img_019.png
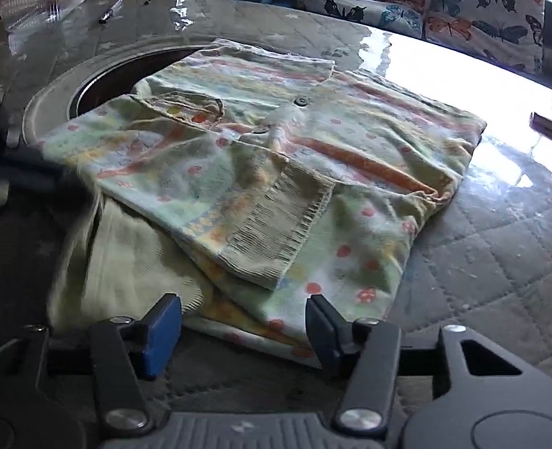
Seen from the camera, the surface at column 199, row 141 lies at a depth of 281 millimetres.
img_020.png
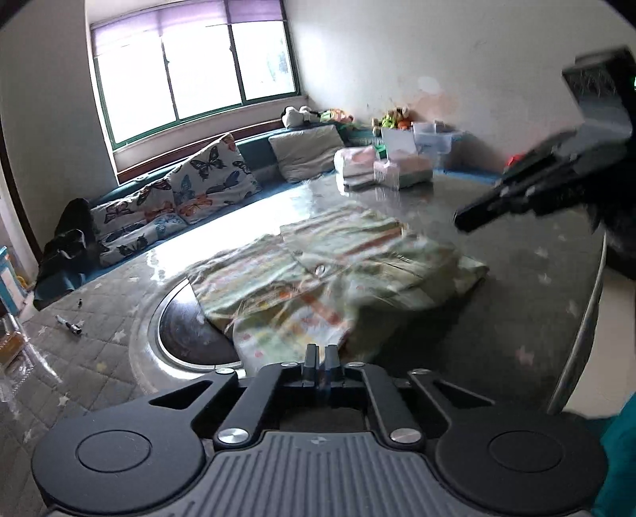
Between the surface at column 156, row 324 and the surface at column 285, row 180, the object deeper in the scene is the surface at column 285, row 180.
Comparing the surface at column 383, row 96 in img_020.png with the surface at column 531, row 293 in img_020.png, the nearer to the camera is the surface at column 531, row 293 in img_020.png.
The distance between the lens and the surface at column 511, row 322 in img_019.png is 213 millimetres.
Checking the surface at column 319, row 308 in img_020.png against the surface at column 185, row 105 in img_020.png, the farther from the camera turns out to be the surface at column 185, row 105 in img_020.png.
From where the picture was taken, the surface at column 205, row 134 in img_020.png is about 2368 millimetres away.
